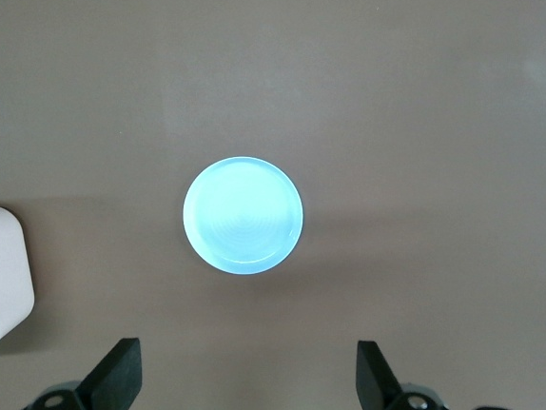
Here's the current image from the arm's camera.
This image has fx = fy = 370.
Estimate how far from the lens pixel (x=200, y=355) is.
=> ~61.9 centimetres.
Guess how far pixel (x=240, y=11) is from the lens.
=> ~54.2 centimetres.
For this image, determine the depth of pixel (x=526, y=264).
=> ~59.6 centimetres.
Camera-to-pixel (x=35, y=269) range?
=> ~59.8 centimetres.
